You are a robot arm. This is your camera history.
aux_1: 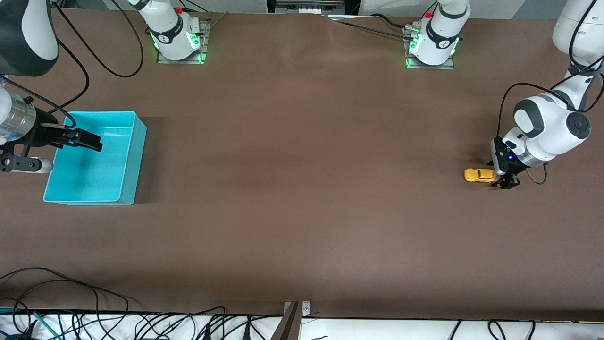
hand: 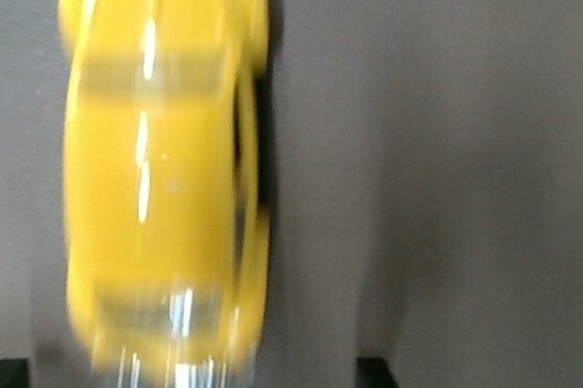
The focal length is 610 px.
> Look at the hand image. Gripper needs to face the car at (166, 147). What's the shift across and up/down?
2 millimeters to the left / 66 millimeters up
